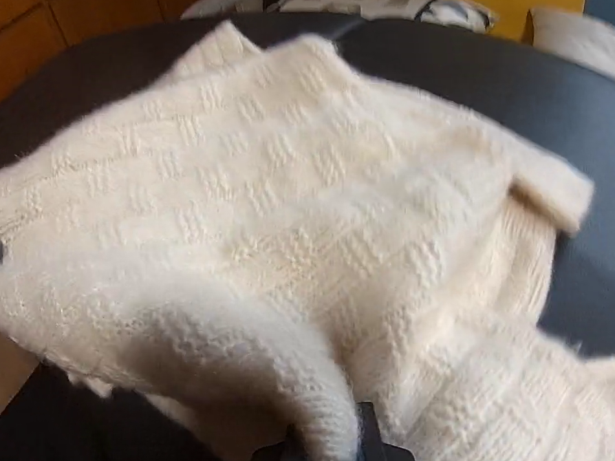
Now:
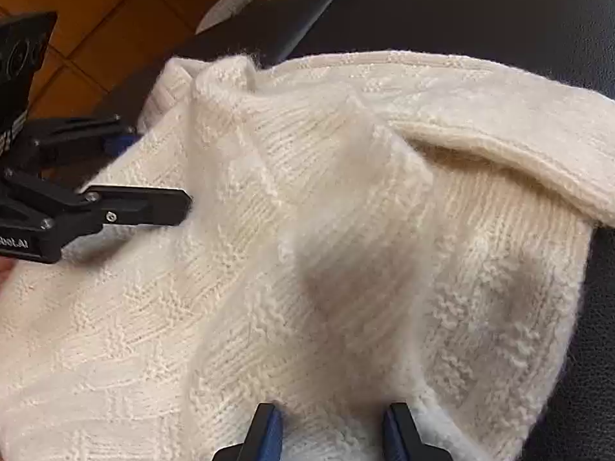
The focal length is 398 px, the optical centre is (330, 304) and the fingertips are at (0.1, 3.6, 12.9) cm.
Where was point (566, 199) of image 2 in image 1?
[544, 213]
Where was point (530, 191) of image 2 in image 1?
[521, 204]
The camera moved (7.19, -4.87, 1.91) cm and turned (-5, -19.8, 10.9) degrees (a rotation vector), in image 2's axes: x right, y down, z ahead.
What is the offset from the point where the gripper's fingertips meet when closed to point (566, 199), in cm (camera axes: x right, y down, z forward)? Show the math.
Match in image 1: (544, 213)
Lens distortion: noticeable, but triangulation still works here
Corrected for the turn = (544, 213) rotated by (5, 19.8, -10.9) degrees = (749, 71)
Parallax in x = 749 - 566 = 183 px
Pixels from centre = 749 - 330 = 419 px
Depth = (focal length · move right - pixels from centre · move ahead) / parallax = (398 · 7.19 - 419 · 1.91) / 183 = (2861.62 - 800.29) / 183 = 2061.33 / 183 = 11.3 cm
Right of the camera ≈ 7.9 cm
Down from the camera ≈ -3.5 cm
Offset = (right, down, depth) - fingertips = (7.9, -3.5, 11.3) - (0.1, 3.6, 12.9) = (7.8, -7.1, -1.6) cm
If I closed now, would that point be between the fingertips? no
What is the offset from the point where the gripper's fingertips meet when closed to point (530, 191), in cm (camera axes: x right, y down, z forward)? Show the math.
Match in image 1: (521, 204)
Lens distortion: noticeable, but triangulation still works here
Corrected for the turn = (521, 204) rotated by (5, 19.8, -10.9) degrees = (708, 71)
Parallax in x = 708 - 530 = 178 px
Pixels from centre = 708 - 330 = 378 px
Depth = (focal length · move right - pixels from centre · move ahead) / parallax = (398 · 7.19 - 378 · 1.91) / 178 = (2861.62 - 721.98) / 178 = 2139.64 / 178 = 12.0 cm
Right of the camera ≈ 6.9 cm
Down from the camera ≈ -3.9 cm
Offset = (right, down, depth) - fingertips = (6.9, -3.9, 12.0) - (0.1, 3.6, 12.9) = (6.8, -7.5, -0.9) cm
If I closed now, would that point be between the fingertips? no
